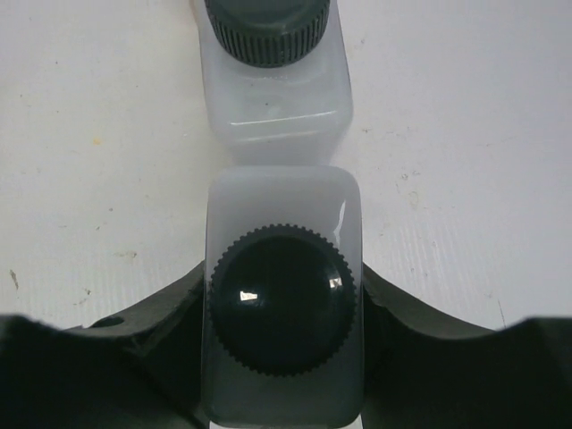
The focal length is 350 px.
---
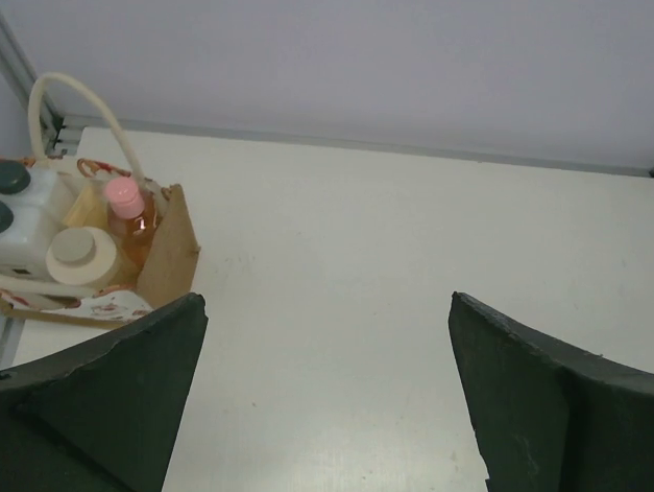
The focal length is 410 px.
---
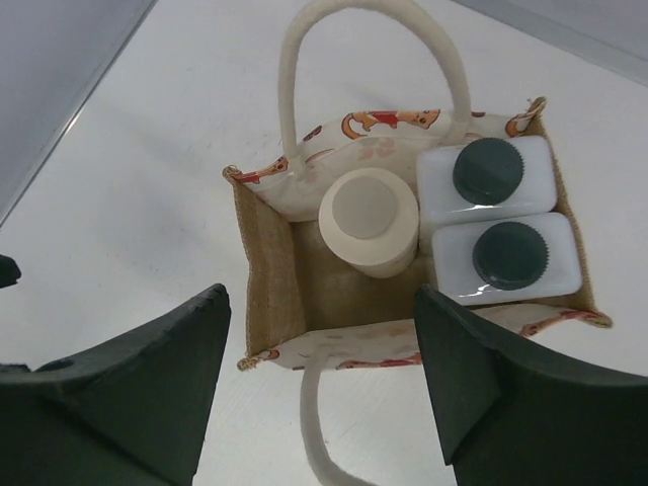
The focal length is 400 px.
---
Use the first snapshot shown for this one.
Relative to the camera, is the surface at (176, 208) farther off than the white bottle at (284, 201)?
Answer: yes
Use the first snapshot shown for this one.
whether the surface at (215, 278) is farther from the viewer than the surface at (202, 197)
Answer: no
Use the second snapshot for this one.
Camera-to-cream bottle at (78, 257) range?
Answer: 417 mm
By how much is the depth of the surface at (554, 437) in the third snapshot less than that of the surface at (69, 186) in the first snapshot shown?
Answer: 204 mm
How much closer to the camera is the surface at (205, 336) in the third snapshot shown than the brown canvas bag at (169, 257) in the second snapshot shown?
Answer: 361 mm
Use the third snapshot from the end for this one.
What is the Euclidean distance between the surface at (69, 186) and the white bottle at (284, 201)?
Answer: 240 mm
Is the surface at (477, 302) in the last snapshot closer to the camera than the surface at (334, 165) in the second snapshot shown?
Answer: yes
